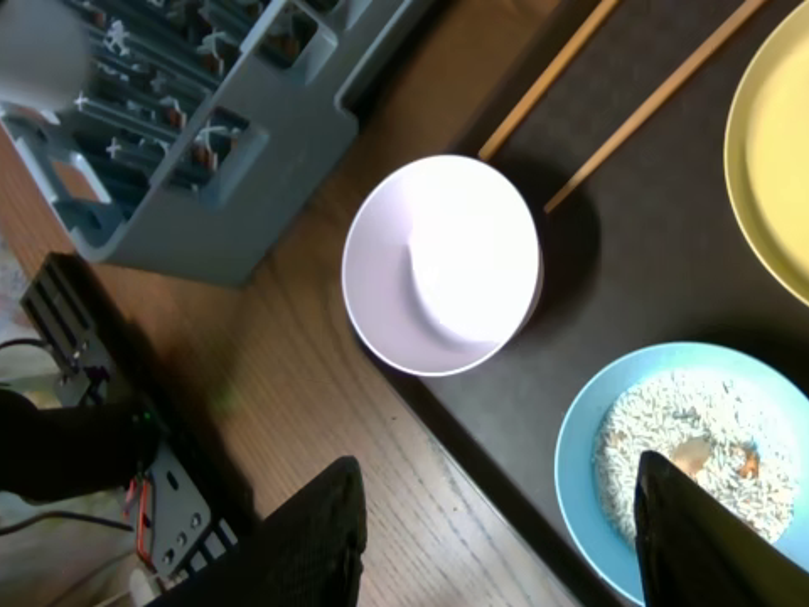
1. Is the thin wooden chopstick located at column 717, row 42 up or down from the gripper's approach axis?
Up.
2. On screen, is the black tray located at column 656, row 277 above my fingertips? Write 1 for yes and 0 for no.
1.
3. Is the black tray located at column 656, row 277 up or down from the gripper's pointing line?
Down.
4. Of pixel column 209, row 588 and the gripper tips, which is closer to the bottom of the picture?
Pixel column 209, row 588.
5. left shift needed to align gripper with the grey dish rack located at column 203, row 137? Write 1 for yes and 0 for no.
1
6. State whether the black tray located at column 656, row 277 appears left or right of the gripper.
Right.
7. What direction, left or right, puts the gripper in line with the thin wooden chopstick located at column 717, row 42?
Right.
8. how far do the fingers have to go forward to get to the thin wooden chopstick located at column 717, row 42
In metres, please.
Approx. 0.252 m.
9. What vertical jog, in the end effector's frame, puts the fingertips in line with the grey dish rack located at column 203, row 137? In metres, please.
0.027 m up.
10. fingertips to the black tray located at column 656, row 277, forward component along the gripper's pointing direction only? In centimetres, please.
Approx. 20.3 cm.
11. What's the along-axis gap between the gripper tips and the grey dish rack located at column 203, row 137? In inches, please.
Approx. 9.9 in.
